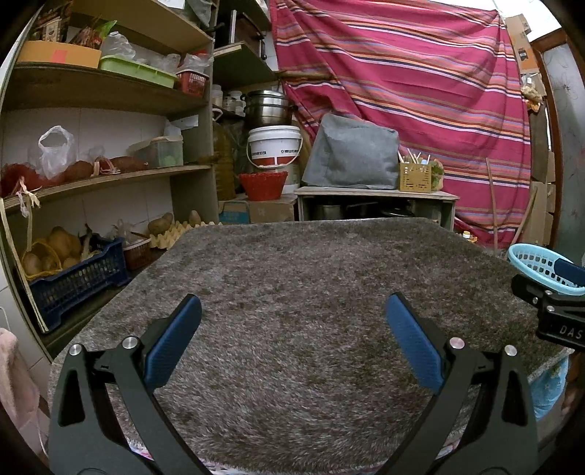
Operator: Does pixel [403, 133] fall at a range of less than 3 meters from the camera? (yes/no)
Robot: Yes.
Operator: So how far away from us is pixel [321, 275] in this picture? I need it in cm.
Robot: Approx. 35.5 centimeters.
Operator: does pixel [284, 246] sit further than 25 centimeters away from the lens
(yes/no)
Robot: Yes.
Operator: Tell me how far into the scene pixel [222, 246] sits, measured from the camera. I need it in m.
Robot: Approx. 0.493 meters.
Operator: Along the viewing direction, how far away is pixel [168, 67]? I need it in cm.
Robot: Approx. 58.7 centimeters.
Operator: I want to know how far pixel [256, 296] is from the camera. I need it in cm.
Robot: Approx. 30.4 centimeters.
